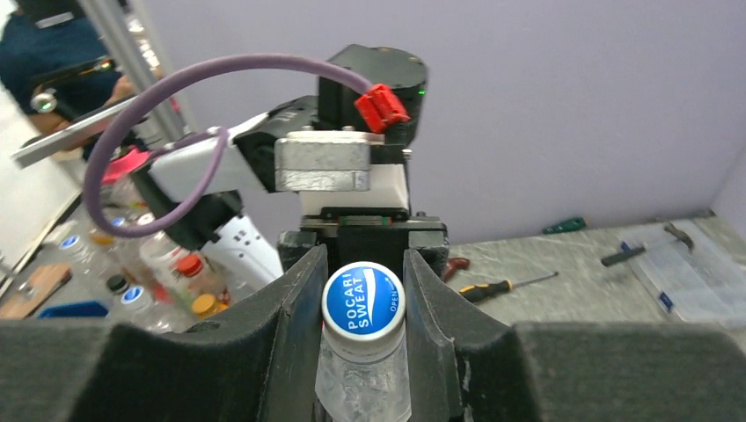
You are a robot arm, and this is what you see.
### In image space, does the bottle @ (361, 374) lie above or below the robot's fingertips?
below

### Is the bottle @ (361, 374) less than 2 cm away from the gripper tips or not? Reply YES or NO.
NO

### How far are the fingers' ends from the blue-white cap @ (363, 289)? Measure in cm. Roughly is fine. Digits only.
2

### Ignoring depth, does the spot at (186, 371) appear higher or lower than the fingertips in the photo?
lower

